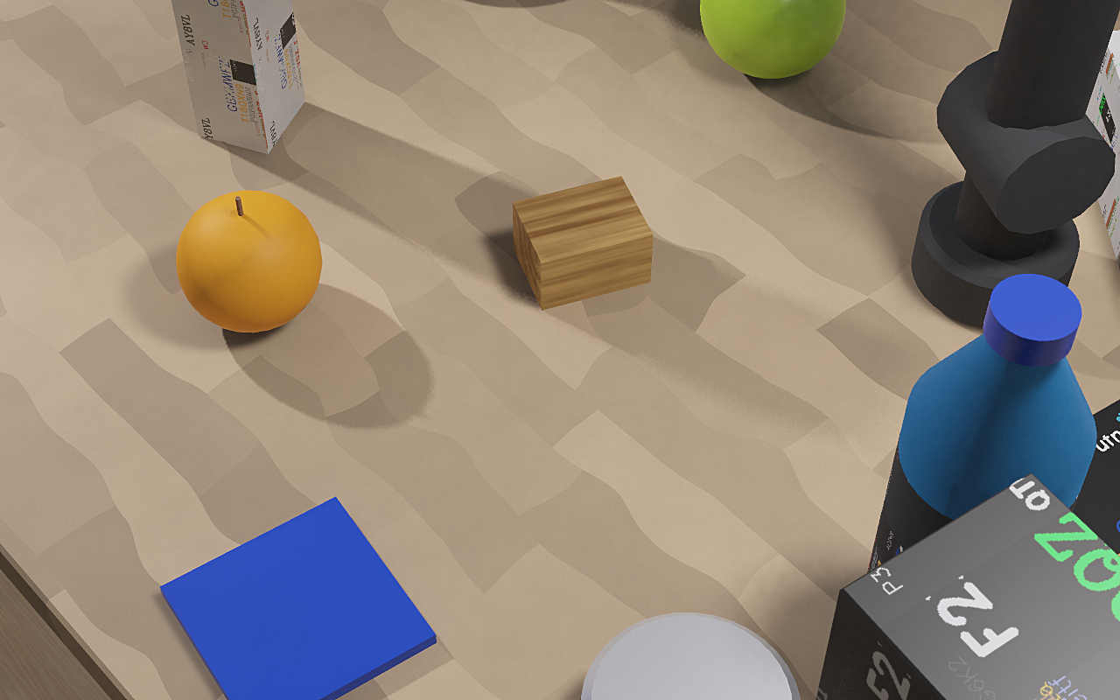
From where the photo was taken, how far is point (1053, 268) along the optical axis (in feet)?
2.743

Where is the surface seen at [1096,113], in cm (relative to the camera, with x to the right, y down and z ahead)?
(27.3, -12.0, 91.4)

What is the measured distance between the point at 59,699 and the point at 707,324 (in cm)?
106.6

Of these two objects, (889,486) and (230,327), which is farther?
(230,327)

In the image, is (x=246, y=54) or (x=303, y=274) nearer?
(x=303, y=274)

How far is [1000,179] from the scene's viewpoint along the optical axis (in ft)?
2.569

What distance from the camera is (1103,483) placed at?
0.765m

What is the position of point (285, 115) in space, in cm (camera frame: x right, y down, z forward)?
(-14.4, -12.3, 94.4)

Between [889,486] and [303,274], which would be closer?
[889,486]

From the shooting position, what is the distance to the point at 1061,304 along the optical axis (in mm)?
596

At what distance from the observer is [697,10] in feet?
3.328

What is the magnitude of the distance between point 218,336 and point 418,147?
0.159 meters

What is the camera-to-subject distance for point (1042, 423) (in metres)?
0.610

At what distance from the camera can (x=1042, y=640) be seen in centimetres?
48.5

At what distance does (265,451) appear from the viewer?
809mm

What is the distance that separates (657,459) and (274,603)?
7.15 inches

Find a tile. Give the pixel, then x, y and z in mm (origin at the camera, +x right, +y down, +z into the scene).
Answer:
(298, 612), at (-108, 109, 746)
